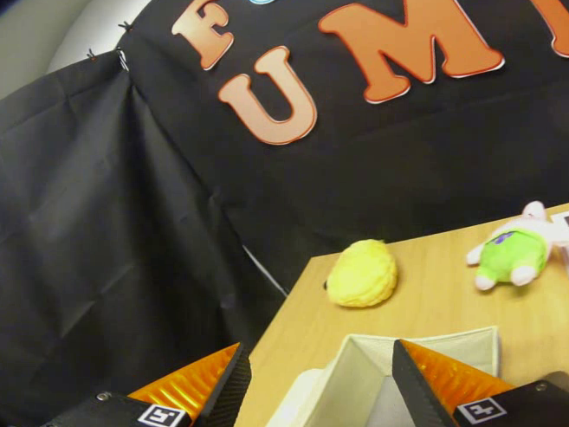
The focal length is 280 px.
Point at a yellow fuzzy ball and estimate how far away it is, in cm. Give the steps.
Location: (362, 274)
Edges: (328, 274), (397, 274)
Span in the image = 397 − 328 = 69 px
Real span ≈ 14.5 cm
Depth = focal length × real span ÷ span in the image = 280 × 14.5 ÷ 69 = 58.8 cm
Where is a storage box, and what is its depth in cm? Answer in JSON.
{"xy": [355, 425], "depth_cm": 29.9}
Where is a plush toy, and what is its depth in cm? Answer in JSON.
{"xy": [520, 248], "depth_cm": 36.1}
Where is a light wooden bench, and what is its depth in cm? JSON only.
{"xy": [537, 330], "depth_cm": 31.5}
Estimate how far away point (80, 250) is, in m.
0.645
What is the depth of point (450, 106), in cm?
53.7
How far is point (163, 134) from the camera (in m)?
0.886
